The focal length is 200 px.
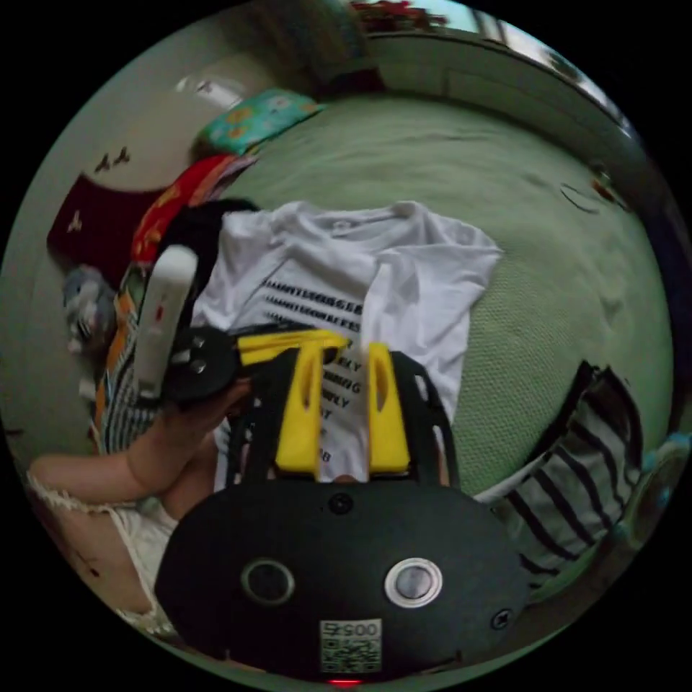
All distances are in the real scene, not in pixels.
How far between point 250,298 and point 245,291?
0.023 meters

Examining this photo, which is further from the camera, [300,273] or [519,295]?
[300,273]

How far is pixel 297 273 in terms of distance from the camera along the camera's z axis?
35.7 centimetres

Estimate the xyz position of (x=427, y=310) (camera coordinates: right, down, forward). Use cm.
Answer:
(12.1, -5.8, 27.4)

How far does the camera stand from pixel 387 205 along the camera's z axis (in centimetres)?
34.0

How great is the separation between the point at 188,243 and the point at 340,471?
1.955ft

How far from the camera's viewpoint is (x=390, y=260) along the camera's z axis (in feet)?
1.009

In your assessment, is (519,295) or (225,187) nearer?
(519,295)

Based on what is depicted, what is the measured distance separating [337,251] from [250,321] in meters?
0.213

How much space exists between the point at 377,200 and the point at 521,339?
37.3 centimetres

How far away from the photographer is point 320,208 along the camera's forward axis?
1.254ft

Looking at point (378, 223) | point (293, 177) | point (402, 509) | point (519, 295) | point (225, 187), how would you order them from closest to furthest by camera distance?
point (402, 509) < point (519, 295) < point (378, 223) < point (293, 177) < point (225, 187)

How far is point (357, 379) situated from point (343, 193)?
1.345 feet

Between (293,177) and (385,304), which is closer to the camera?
(385,304)

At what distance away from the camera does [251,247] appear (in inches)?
14.01

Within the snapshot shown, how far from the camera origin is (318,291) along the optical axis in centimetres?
33.9

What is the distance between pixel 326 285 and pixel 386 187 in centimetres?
28.0

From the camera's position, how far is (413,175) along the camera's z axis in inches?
13.78

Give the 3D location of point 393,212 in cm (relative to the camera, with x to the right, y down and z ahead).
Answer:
(9.5, -26.1, 32.3)

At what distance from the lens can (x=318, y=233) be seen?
13.66 inches

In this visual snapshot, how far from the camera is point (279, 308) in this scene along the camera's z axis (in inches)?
13.99

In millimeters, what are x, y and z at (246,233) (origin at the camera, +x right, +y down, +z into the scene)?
(-194, -234, 334)

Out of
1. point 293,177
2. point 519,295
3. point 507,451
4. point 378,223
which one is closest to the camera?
point 507,451
